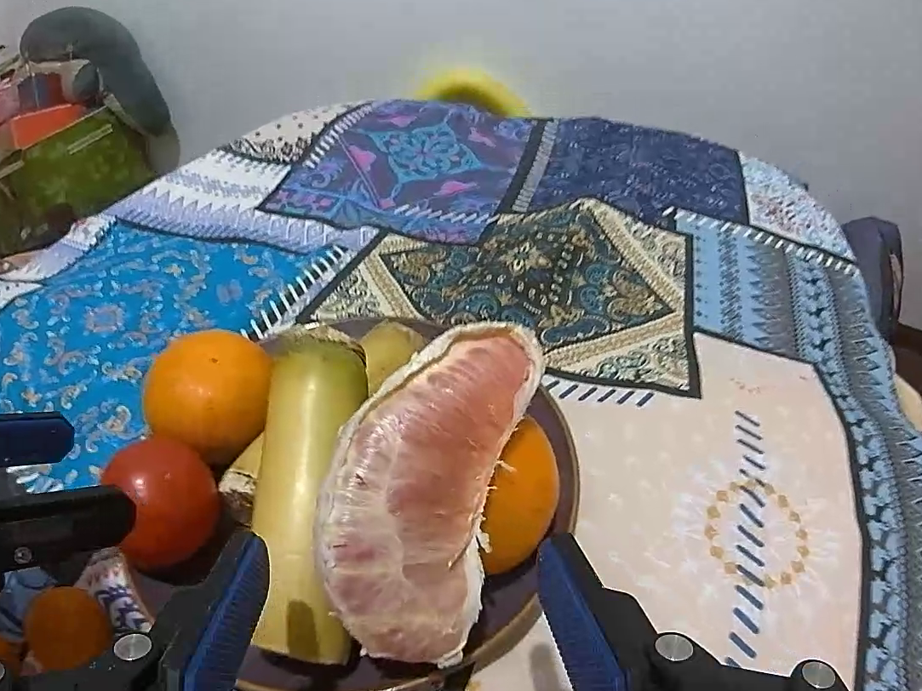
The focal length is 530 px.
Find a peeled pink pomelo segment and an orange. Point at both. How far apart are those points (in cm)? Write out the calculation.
Peeled pink pomelo segment: at (403, 495), depth ~ 13.8 cm
Orange: at (525, 488), depth ~ 15.8 cm
Offset across the image ~ 3.8 cm
Depth offset = 15.8 - 13.8 = 2.0 cm
Straight-line distance = sqrt(offset across the image**2 + depth offset**2) = sqrt(3.8**2 + 2.0**2) = 4.3 cm
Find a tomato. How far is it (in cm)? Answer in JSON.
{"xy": [170, 488], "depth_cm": 17.4}
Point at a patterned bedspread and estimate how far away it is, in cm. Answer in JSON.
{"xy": [762, 491], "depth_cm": 19.6}
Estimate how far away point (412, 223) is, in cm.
40.3
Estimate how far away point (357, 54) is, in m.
1.071
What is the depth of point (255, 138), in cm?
47.2
